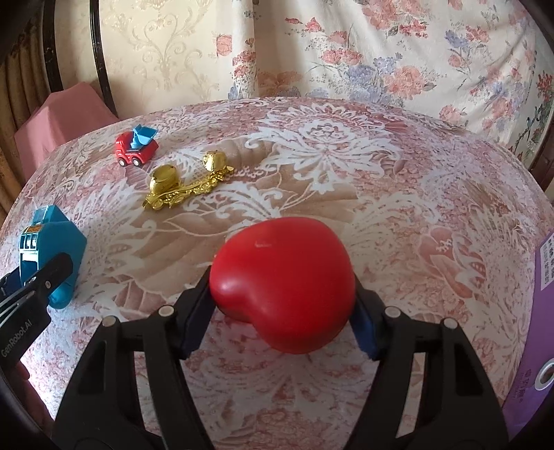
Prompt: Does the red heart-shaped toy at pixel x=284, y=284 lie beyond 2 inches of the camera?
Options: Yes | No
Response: Yes

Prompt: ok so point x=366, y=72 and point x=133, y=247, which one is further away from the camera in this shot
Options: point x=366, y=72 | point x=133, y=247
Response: point x=366, y=72

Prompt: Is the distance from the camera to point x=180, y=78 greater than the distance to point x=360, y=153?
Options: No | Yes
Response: Yes

